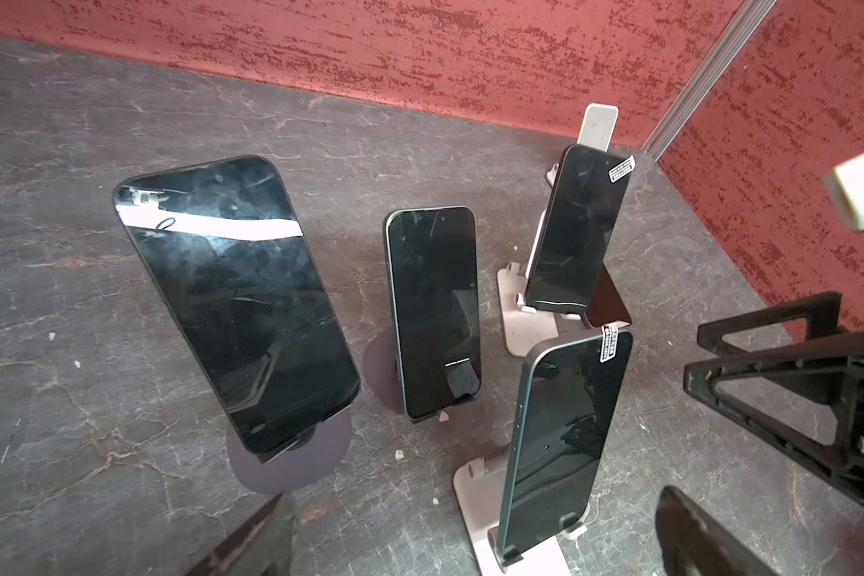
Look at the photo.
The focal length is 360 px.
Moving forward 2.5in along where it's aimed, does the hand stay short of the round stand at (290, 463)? yes
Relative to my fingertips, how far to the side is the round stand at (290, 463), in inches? 5.3in left
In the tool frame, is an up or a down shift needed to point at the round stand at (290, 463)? down
